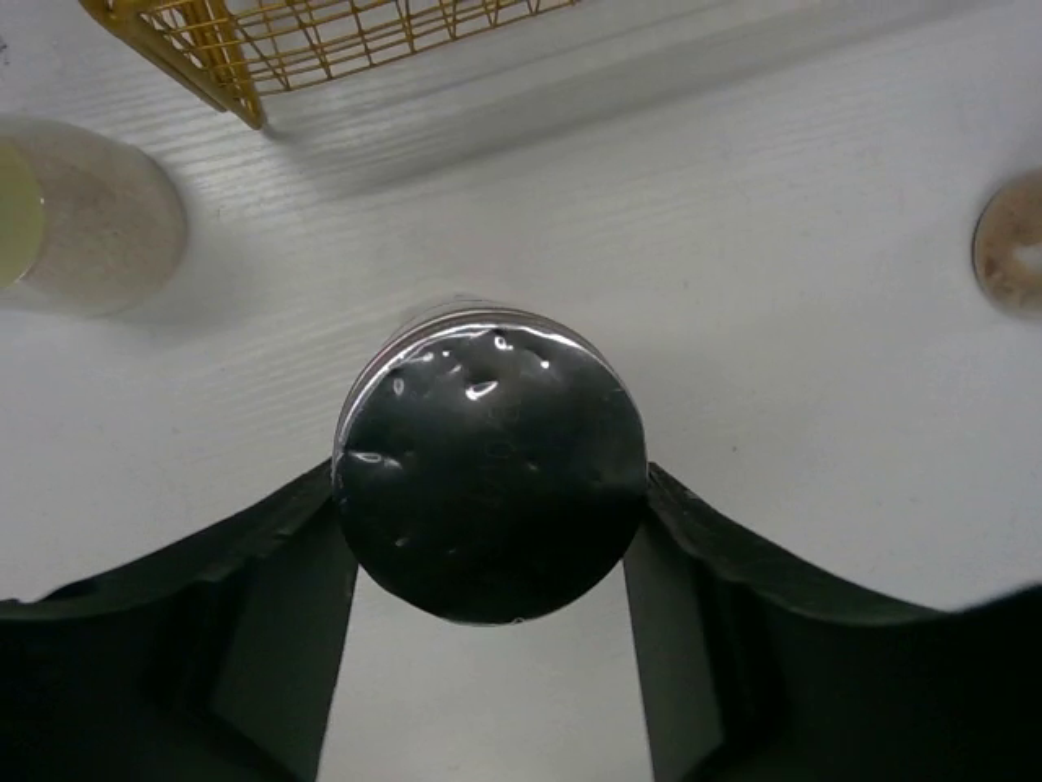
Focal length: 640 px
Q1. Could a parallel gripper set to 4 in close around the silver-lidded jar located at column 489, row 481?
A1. Yes

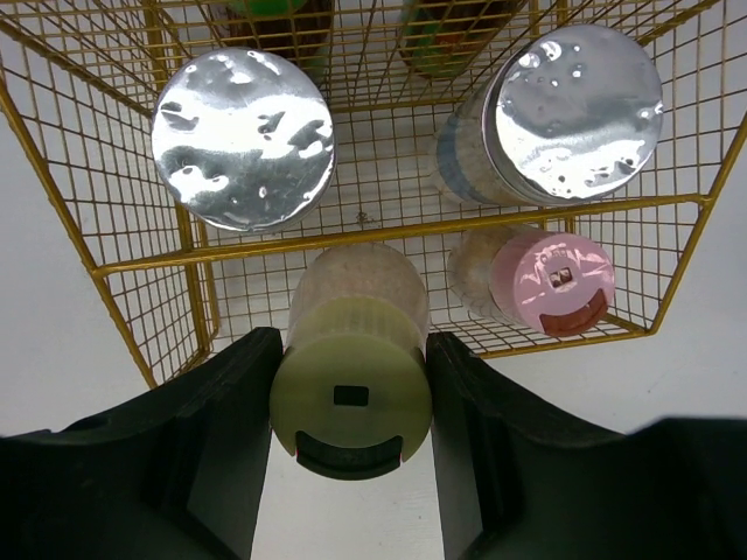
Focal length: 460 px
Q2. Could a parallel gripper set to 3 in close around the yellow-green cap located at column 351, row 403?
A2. Yes

